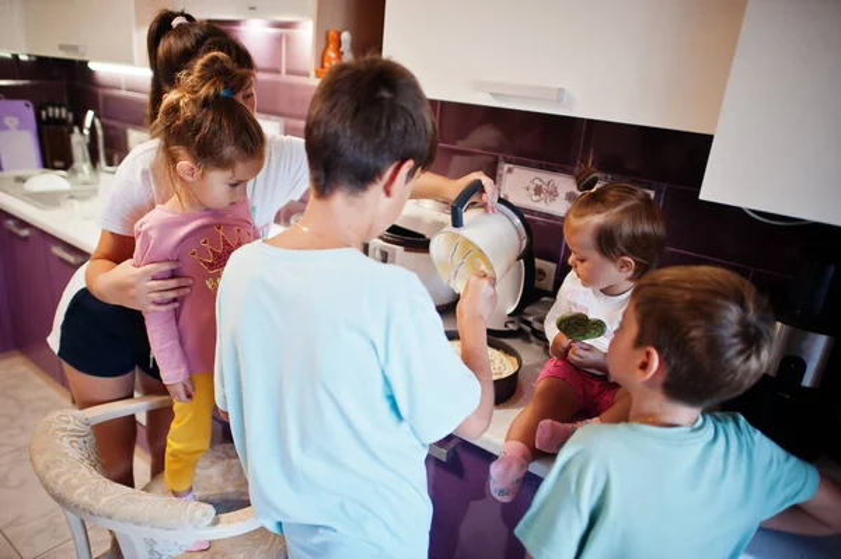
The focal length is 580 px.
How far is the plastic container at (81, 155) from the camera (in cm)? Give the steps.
Edge pixels: (78, 127), (78, 181)
True size ≈ 25.4 cm
Size in the image = 181 - 127 = 54 px
Depth = focal length × true size / size in the image = 580 × 25.4 / 54 = 272.8 cm
